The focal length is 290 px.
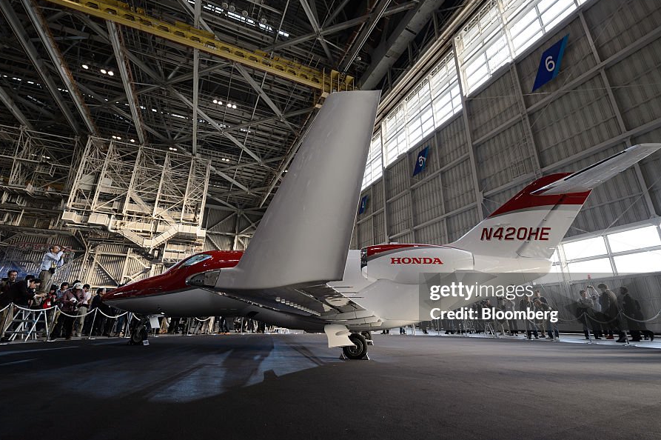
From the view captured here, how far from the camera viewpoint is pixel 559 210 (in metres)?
5.66

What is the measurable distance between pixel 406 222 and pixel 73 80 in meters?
19.8

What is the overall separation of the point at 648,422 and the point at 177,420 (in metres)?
2.89

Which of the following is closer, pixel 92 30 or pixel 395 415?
pixel 395 415

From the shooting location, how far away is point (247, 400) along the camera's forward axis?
230 cm

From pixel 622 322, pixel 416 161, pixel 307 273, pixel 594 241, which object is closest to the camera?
pixel 307 273

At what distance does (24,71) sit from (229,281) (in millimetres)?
21612

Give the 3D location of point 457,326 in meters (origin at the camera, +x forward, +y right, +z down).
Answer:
(14.65, 6.64, 5.52)

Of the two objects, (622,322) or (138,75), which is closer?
(622,322)

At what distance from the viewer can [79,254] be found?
2362 cm

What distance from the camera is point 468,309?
10769 millimetres

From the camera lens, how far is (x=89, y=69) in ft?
50.2

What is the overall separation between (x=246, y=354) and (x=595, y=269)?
39.3ft

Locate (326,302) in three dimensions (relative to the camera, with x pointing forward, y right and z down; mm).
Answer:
(3750, -33, 1070)

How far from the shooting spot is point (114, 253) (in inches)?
945

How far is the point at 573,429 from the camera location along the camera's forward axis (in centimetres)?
160

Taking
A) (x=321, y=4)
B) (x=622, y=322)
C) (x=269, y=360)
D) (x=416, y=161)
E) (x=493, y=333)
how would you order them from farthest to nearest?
1. (x=416, y=161)
2. (x=321, y=4)
3. (x=493, y=333)
4. (x=622, y=322)
5. (x=269, y=360)

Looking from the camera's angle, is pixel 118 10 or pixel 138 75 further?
pixel 138 75

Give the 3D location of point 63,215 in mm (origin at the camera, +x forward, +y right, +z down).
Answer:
(16626, -14637, -280)

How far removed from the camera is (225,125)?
19.6 meters

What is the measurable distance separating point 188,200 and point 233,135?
545 centimetres

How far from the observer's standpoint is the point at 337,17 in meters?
15.7

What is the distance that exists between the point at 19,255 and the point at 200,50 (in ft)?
73.4
